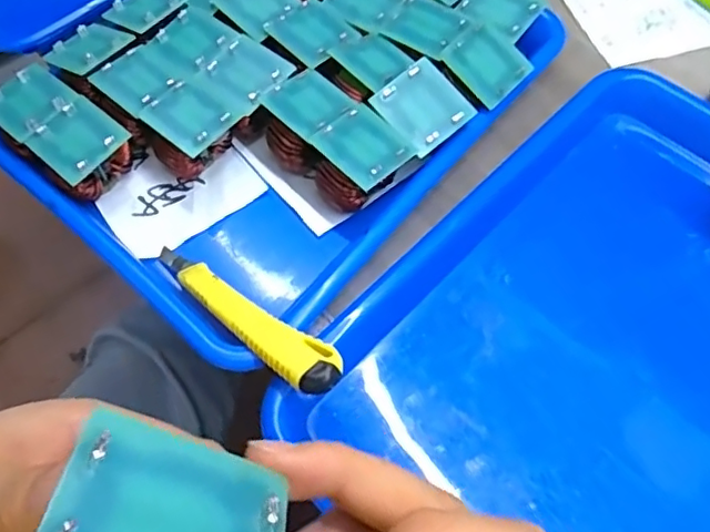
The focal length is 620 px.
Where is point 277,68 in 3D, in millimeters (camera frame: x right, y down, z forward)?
(-48, -124, 372)

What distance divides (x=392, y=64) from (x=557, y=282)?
166mm

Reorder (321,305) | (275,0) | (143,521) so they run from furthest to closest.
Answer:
(275,0) → (321,305) → (143,521)

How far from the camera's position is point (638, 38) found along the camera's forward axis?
0.47 meters

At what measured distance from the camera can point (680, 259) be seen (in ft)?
1.26

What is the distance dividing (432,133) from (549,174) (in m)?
0.09

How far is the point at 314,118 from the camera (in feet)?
1.19

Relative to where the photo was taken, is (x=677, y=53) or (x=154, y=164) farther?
(x=677, y=53)

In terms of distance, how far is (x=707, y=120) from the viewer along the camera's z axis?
0.40 meters

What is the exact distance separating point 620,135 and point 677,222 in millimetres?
65

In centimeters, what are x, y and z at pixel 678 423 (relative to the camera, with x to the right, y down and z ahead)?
(16.0, 7.8, 34.1)

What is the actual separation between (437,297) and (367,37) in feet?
0.57

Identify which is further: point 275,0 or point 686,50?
point 686,50

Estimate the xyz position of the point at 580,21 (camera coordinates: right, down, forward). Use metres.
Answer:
(0.171, -0.189, 0.482)

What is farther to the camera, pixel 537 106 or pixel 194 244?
pixel 537 106

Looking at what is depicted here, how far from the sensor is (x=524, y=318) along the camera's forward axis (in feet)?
1.18

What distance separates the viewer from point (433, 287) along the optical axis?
0.36 meters

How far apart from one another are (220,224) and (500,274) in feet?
0.56

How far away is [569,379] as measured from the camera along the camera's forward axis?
13.60 inches

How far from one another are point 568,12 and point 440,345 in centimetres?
30.3

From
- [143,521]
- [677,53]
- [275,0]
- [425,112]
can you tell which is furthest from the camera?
[677,53]

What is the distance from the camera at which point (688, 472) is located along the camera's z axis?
1.080 ft

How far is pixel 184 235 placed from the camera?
1.212 feet
